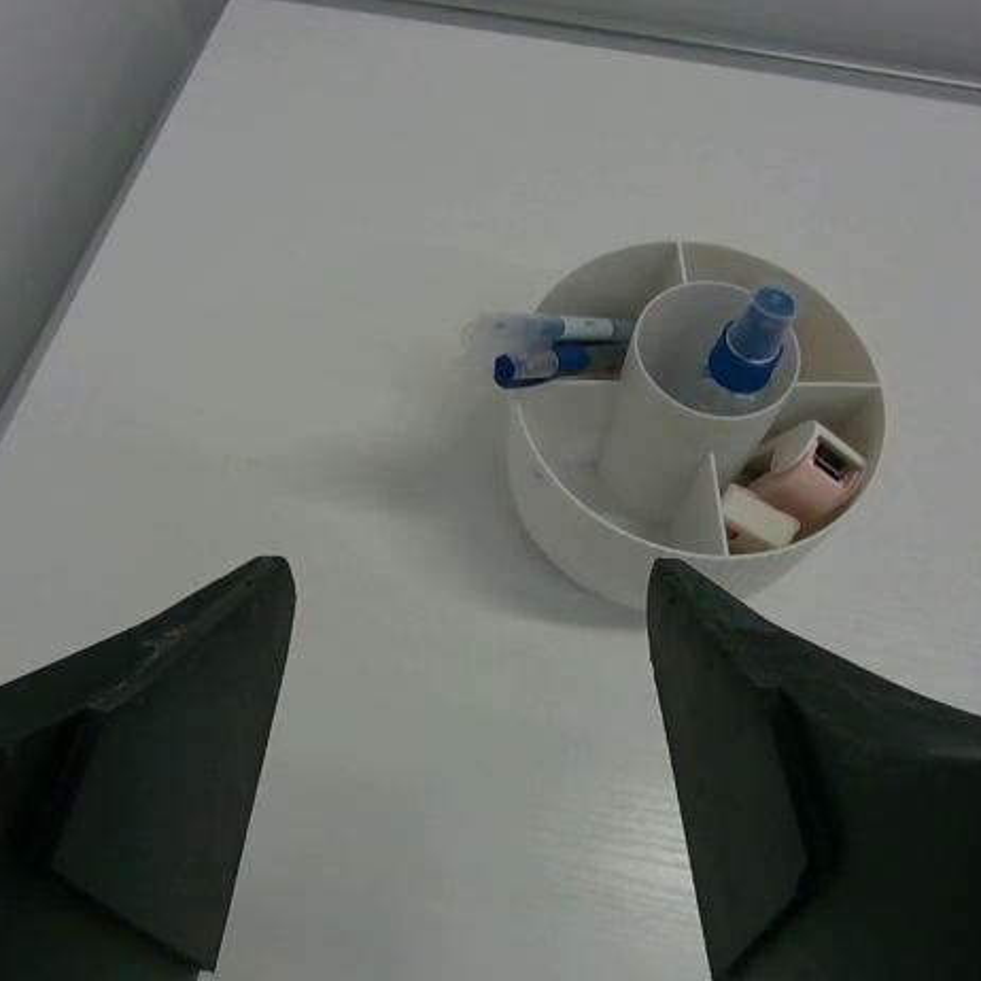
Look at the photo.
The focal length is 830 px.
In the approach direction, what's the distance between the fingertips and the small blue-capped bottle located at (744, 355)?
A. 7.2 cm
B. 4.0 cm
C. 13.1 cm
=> C.
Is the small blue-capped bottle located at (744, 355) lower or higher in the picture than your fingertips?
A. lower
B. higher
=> B.
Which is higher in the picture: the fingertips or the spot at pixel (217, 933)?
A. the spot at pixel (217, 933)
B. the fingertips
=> B.
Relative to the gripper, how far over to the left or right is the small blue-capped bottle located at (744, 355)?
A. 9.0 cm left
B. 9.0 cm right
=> B.
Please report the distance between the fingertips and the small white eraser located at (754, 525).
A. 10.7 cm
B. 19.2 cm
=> B.
